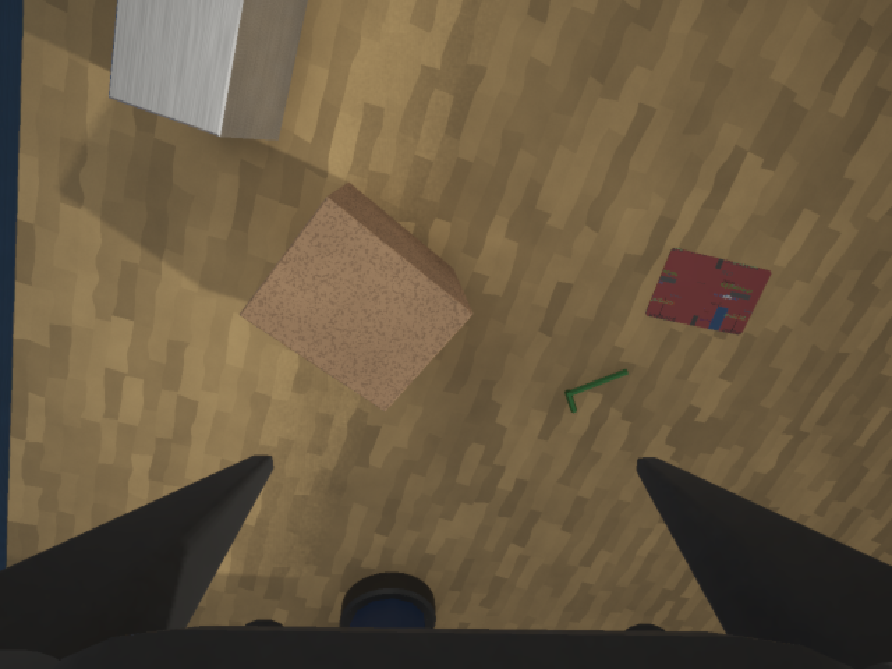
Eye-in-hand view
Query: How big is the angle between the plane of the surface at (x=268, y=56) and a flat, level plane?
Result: 90°
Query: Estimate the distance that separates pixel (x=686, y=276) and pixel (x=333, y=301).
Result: 26.6 cm
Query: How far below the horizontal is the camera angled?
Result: 68°
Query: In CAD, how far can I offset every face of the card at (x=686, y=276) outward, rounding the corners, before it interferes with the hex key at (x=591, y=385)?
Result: 4.5 cm
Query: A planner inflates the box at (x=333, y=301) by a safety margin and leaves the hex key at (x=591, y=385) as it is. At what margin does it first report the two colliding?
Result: 13.6 cm
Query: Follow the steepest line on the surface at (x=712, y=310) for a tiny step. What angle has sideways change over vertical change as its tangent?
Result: 90°
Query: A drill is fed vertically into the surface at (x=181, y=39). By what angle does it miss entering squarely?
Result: 0°
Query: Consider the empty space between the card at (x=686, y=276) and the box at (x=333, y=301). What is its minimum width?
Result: 15.4 cm
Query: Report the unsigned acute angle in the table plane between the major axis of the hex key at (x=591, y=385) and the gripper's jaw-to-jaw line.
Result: 21°
